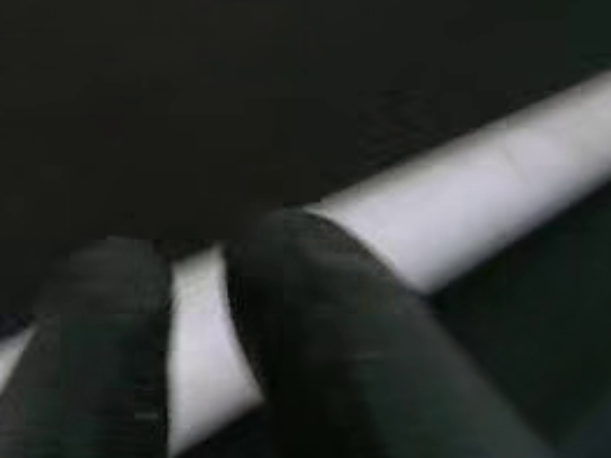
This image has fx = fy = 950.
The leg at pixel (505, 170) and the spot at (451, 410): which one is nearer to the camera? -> The spot at (451, 410).
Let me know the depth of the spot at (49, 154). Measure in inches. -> 11.6 inches.
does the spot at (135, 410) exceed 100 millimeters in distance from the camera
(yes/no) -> No.
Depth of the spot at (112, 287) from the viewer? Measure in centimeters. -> 8.5 centimeters.
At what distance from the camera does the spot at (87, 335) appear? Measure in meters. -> 0.076 meters.
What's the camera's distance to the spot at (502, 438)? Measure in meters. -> 0.069 meters.
